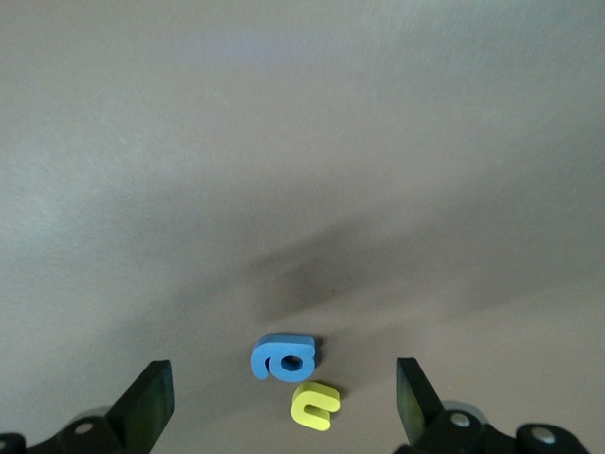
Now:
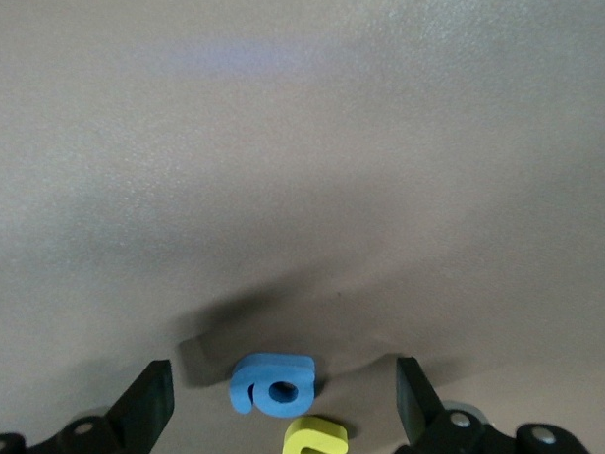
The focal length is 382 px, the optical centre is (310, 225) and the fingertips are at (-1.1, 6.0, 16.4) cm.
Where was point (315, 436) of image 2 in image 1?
[315, 396]
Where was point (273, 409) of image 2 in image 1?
[284, 376]
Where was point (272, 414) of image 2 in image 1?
[283, 379]
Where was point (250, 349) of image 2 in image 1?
[262, 324]
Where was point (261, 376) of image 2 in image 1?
[275, 351]
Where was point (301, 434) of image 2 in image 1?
[304, 395]
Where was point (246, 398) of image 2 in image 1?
[263, 368]
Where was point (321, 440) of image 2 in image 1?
[320, 399]
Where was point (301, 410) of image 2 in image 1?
[305, 376]
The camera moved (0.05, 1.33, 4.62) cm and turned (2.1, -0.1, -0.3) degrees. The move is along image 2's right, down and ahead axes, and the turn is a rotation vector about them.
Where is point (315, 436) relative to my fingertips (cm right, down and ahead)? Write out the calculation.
Same point in image 1: (315, 396)
Lens distortion: small
Corrected for the turn = (315, 396) rotated by (-2.1, 0.1, 0.3) degrees = (315, 413)
Disparity in y = 413 − 436 = -23 px
Pixels from centre = 413 − 225 = 188 px
Depth = (focal length × move down − pixels from centre × move ahead) / disparity = (382 × 1.33 − 188 × 4.62) / (-23) = (508.06 − 868.56) / (-23) = -360.5 / (-23) = 15.7 cm
Right of the camera = (x − centre x) × depth / focal length = (315 − 310) × 15.7 / 382 = 0.2 cm
Down from the camera = (y − centre y) × depth / focal length = (436 − 225) × 15.7 / 382 = 8.7 cm
Offset = (right, down, depth) − fingertips = (0.2, 8.7, 15.7) − (-1.1, 6.0, 16.4) = (1.3, 2.7, -0.7) cm
Between the fingers? no
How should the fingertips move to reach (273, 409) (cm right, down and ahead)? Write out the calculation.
Same point in image 1: (284, 376)
Lens distortion: small
Corrected for the turn = (284, 376) rotated by (-2.1, 0.1, 0.3) degrees = (283, 392)
Disparity in y = 392 − 409 = -17 px
Pixels from centre = 392 − 225 = 167 px
Depth = (focal length × move down − pixels from centre × move ahead) / disparity = (382 × 1.33 − 167 × 4.62) / (-17) = (508.06 − 771.54) / (-17) = -263.48 / (-17) = 15.5 cm
Right of the camera = (x − centre x) × depth / focal length = (273 − 310) × 15.5 / 382 = -1.5 cm
Down from the camera = (y − centre y) × depth / focal length = (409 − 225) × 15.5 / 382 = 7.5 cm
Offset = (right, down, depth) − fingertips = (-1.5, 7.5, 15.5) − (-1.1, 6.0, 16.4) = (-0.4, 1.5, -0.9) cm
Between the fingers? maybe
